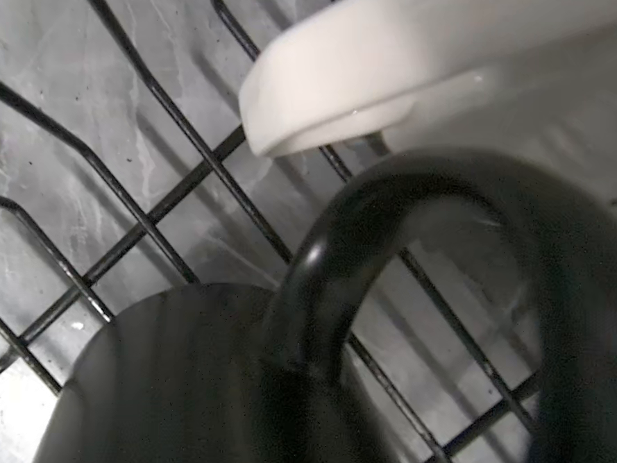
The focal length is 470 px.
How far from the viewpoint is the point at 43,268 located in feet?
0.47

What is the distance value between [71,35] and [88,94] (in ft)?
0.06

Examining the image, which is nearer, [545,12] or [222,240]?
[545,12]

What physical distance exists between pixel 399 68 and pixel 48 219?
0.12 metres

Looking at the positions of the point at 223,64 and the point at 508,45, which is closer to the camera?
the point at 508,45

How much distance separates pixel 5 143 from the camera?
13.8cm

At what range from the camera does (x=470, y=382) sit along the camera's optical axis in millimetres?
173

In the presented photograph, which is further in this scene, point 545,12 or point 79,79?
point 79,79

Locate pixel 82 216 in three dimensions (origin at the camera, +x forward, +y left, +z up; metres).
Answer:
(0.144, 0.074, 0.005)

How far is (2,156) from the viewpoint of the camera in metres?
0.14

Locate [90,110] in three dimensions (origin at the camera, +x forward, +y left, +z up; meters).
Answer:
(0.144, 0.070, 0.036)

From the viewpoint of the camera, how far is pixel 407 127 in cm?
11.8

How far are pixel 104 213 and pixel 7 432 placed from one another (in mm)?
82

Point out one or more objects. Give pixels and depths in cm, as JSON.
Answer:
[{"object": "white mug", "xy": [528, 33], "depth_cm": 6.7}]

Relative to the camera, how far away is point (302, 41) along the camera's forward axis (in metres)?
0.08

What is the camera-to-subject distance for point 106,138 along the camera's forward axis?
145mm

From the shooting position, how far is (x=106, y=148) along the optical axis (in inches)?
5.72

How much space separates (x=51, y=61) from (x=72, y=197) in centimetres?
4.0
